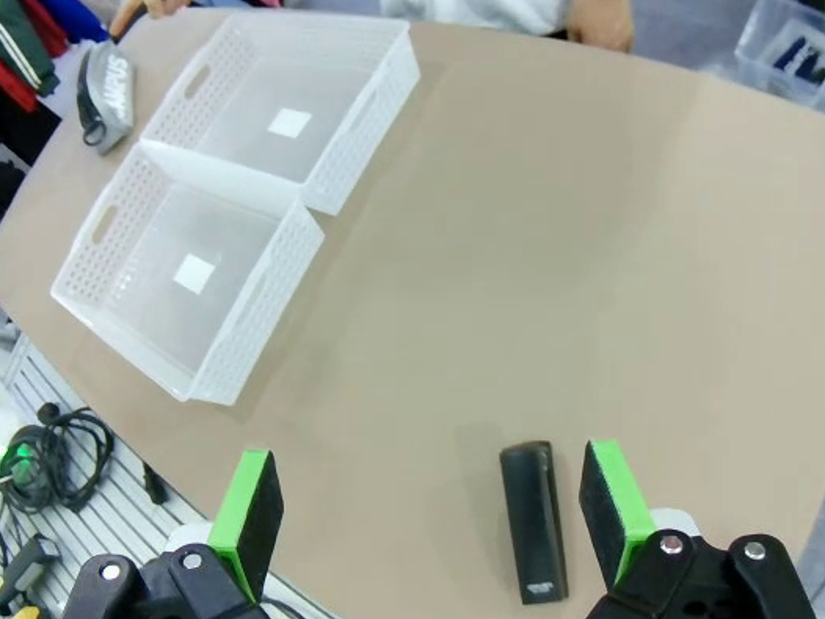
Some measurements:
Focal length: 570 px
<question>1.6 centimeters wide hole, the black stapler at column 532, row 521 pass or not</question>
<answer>Nope</answer>
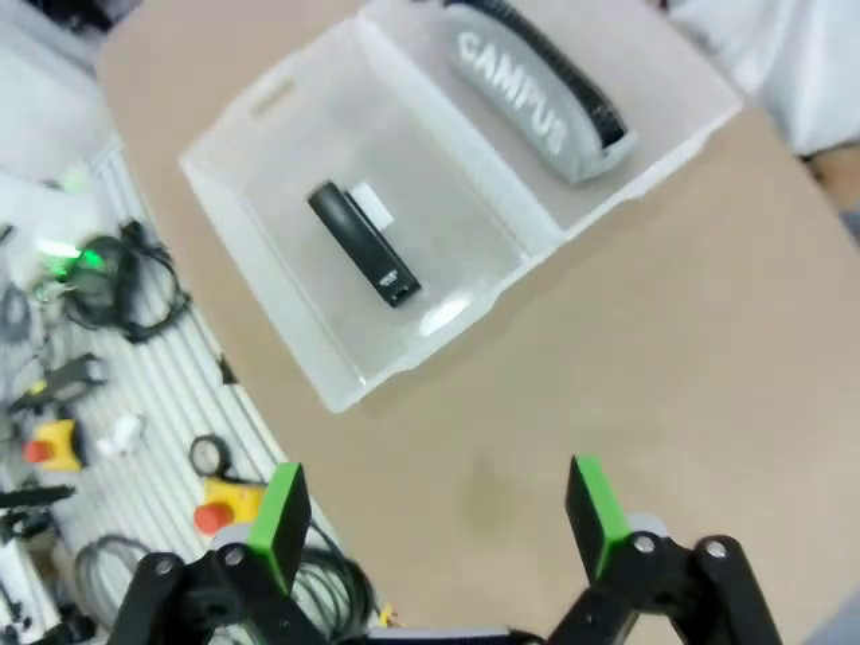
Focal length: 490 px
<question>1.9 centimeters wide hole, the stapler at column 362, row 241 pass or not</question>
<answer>Nope</answer>
